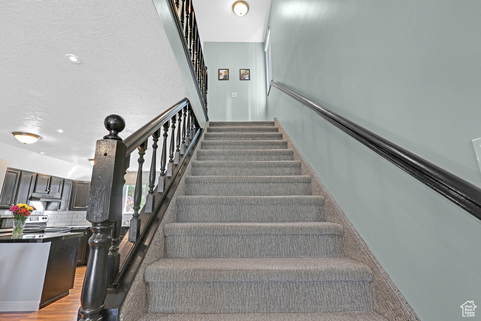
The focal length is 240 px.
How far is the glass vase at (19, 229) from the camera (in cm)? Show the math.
Edges: (19, 219), (17, 238)
Actual size ≈ 24.4 cm
Size in pixels = √((19 - 17)² + (238 - 219)²) = 19 px
Distance from the camera = focal length · actual size / size in pixels = 240 · 24.4 / 19 = 308.2 cm
